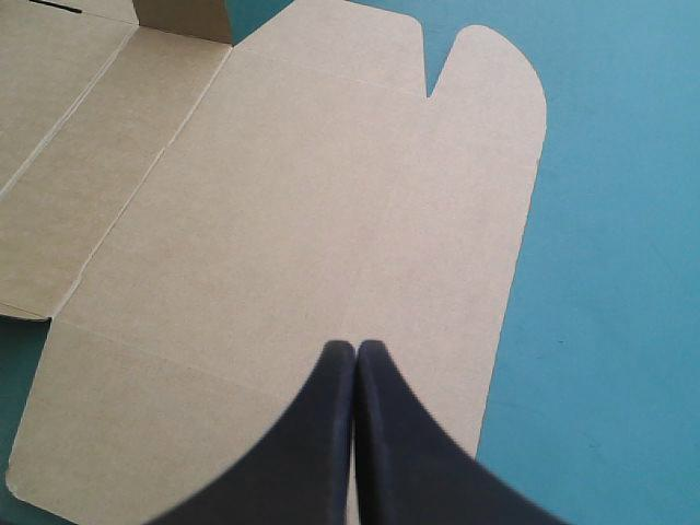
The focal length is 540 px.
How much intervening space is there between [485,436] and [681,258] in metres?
0.20

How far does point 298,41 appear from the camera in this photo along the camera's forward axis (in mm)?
493

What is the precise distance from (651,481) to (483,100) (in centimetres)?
30.1

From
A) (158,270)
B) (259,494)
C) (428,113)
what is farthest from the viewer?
(428,113)

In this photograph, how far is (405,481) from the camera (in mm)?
68

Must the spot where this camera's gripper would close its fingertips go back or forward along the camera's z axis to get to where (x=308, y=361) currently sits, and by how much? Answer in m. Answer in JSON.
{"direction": "forward", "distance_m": 0.222}

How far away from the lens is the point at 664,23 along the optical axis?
0.50m

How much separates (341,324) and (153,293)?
0.13m

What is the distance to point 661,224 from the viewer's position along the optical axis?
39.8cm

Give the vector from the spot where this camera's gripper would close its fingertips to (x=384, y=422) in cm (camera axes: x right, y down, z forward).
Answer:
(0.4, -0.3, -3.8)

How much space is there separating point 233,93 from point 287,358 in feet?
0.78

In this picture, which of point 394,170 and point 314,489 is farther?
point 394,170

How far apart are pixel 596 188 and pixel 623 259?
6.1 cm

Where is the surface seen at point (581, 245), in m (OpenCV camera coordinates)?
(0.167, 0.006, 0.389)

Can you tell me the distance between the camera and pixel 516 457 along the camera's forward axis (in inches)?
12.51

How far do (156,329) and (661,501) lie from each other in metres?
0.32

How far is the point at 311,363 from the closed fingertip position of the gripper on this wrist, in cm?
22.8

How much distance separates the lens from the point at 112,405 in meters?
0.33

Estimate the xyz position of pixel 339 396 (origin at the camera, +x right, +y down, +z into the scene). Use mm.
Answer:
(-2, 27, 93)

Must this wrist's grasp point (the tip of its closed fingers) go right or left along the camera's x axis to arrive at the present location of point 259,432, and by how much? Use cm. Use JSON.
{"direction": "left", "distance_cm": 5.4}

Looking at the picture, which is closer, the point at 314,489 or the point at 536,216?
the point at 314,489

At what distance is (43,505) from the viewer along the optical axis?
0.30 metres

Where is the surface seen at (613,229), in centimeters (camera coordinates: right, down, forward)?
(19.2, -0.6, 39.6)

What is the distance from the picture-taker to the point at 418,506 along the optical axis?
0.06 m

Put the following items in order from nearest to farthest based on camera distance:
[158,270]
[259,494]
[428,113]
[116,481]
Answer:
[259,494], [116,481], [158,270], [428,113]

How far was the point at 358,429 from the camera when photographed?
101 millimetres
